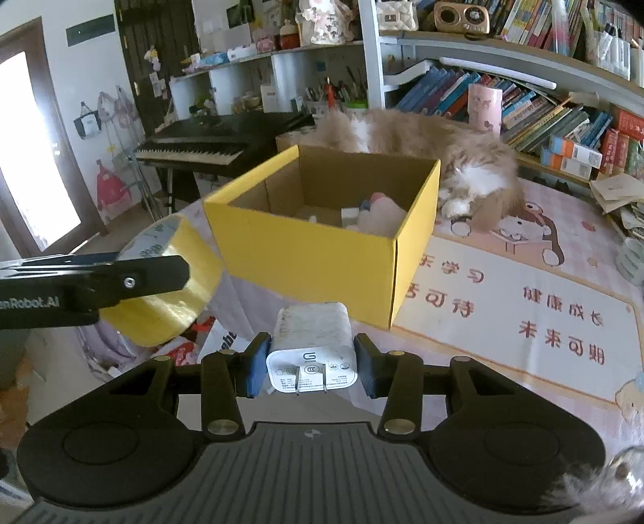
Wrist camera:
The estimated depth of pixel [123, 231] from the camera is 2210 millimetres.
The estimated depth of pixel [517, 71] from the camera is 479 millimetres.
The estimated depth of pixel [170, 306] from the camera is 150 millimetres.
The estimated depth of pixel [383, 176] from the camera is 422 millimetres.
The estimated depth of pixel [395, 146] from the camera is 549 millimetres.
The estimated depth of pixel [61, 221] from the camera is 1970 millimetres.
